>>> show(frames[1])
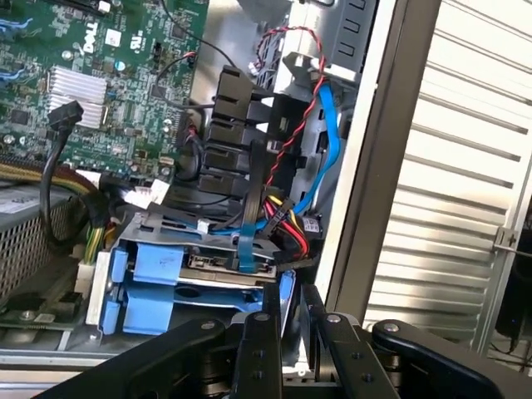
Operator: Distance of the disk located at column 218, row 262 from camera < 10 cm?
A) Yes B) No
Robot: B
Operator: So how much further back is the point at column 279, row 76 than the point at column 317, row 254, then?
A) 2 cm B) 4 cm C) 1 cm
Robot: B
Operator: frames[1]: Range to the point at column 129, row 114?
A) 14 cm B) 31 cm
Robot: B
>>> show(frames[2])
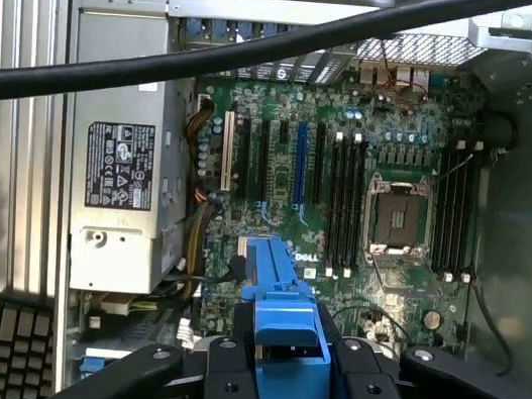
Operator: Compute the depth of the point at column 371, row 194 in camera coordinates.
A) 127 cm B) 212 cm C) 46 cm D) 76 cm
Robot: C
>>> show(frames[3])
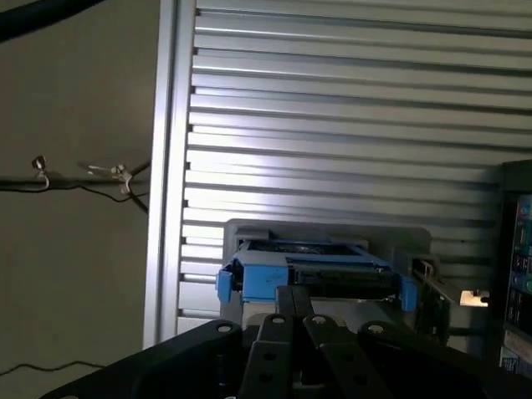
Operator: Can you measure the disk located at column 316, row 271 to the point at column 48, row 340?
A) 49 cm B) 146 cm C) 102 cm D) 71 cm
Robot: B
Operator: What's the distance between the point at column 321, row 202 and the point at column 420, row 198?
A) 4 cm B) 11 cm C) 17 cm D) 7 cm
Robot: B
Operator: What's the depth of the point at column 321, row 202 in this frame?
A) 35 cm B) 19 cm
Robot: A
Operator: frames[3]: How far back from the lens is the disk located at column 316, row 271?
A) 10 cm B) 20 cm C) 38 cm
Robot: B
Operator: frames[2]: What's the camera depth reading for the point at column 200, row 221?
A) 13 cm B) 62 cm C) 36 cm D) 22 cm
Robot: C
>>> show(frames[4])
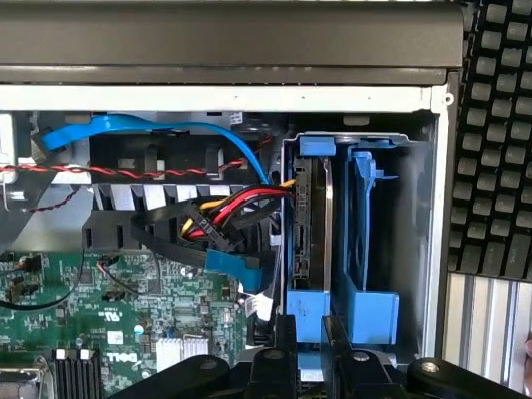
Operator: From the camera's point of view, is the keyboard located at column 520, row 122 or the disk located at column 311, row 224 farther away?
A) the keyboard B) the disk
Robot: A
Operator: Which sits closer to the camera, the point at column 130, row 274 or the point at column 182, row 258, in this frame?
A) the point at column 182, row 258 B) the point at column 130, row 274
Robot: A
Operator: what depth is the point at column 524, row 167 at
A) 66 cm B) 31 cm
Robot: B
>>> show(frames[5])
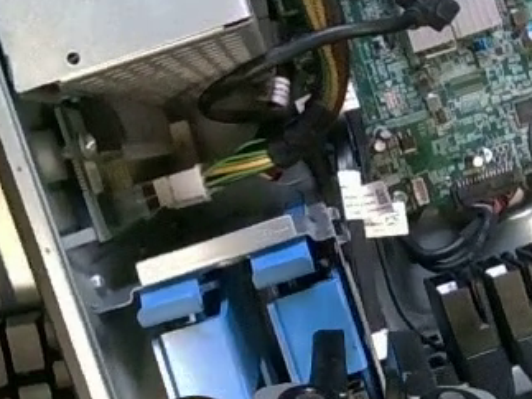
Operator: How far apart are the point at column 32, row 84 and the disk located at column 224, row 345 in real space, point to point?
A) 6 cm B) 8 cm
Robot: B
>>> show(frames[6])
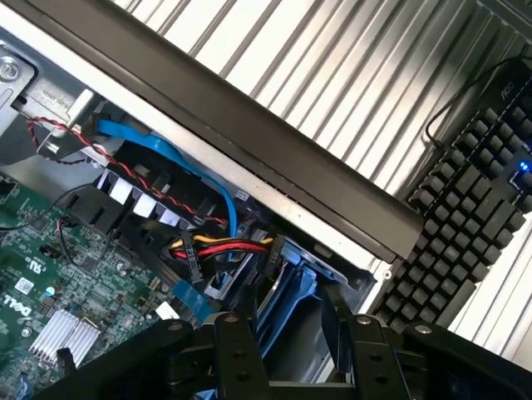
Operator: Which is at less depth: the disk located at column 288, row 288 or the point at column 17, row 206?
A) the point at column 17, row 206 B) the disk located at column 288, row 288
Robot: B
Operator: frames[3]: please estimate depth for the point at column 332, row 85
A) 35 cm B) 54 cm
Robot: A
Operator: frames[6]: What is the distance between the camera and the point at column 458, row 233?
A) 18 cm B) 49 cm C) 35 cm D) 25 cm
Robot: C
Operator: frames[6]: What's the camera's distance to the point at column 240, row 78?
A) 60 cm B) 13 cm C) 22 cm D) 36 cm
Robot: D
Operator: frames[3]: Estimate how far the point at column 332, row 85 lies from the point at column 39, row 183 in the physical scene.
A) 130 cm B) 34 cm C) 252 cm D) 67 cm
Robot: A
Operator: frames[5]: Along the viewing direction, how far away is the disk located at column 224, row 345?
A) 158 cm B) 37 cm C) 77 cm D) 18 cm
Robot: D
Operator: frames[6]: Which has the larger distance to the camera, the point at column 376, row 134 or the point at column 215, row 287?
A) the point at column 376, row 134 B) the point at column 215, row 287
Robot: A
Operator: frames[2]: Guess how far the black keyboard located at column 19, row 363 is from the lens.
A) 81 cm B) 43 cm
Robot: B
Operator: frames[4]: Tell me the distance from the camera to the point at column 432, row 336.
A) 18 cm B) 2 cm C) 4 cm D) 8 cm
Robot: A
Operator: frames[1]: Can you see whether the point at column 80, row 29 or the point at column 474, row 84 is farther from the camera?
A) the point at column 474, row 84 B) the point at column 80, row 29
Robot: A
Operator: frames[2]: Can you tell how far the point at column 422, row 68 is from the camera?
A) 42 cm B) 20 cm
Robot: A
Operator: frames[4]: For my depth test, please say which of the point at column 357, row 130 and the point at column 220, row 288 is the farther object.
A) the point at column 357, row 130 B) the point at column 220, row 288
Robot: B
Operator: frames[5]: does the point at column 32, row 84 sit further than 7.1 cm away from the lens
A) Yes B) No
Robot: A
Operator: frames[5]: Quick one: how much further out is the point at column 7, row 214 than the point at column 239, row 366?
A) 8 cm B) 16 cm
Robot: B
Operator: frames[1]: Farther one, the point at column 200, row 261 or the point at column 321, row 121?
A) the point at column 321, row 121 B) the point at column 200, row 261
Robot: A
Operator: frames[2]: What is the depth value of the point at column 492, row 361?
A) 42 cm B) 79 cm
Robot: A
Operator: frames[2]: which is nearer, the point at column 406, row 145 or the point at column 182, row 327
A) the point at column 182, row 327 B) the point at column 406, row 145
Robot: A
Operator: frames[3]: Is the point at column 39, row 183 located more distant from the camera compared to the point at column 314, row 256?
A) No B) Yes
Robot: B
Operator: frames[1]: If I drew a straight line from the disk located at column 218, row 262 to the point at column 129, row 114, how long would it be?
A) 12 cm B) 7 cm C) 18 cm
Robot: C
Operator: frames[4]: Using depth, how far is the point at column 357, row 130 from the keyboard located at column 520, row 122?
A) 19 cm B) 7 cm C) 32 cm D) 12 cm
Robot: A
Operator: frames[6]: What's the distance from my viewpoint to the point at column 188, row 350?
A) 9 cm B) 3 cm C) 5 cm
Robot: A
